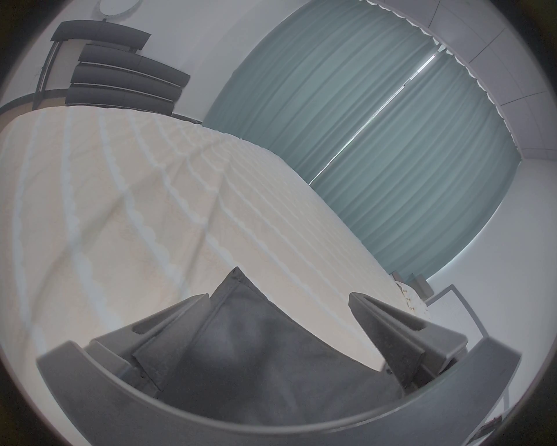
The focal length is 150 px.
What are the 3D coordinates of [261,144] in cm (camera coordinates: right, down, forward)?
(-18.0, -84.3, 150.3)

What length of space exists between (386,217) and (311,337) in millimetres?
1453

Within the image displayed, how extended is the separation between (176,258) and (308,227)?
0.403 m

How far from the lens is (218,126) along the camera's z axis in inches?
65.53

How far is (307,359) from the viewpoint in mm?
147

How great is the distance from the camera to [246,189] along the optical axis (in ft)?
1.226

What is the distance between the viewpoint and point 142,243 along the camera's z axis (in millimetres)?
126

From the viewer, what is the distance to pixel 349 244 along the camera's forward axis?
0.745 metres

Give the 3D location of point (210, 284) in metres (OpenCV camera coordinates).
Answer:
(-0.075, 0.068, 0.153)

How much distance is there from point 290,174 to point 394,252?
1.310 metres

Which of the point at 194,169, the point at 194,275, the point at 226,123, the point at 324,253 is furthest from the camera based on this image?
the point at 226,123

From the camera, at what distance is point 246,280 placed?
187mm

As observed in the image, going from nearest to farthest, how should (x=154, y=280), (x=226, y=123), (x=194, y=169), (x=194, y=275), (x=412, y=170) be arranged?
(x=154, y=280)
(x=194, y=275)
(x=194, y=169)
(x=412, y=170)
(x=226, y=123)

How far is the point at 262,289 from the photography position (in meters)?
0.197

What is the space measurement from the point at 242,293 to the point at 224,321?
4.4cm

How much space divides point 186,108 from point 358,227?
8.141 ft

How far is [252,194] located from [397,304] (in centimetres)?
97.8

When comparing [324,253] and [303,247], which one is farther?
[324,253]

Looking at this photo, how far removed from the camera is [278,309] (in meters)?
0.189

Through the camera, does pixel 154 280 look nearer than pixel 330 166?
Yes

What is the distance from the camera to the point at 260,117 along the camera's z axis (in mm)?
1427

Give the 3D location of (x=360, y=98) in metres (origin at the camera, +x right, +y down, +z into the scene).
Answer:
(0.753, -1.142, 1.024)
